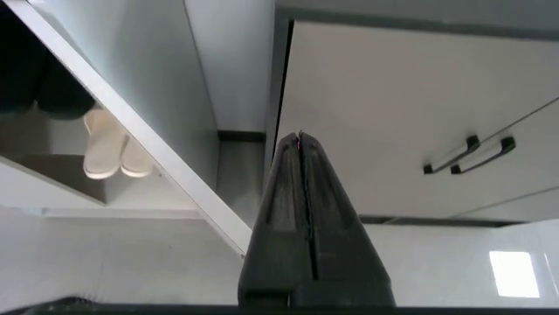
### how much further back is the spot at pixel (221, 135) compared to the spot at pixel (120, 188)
approx. 24.4 cm

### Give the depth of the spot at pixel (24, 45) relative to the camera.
approx. 43.9 cm

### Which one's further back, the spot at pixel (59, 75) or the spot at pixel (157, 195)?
the spot at pixel (157, 195)

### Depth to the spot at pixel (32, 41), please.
approx. 43.9 cm

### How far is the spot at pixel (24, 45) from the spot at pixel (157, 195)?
approx. 55.5 cm

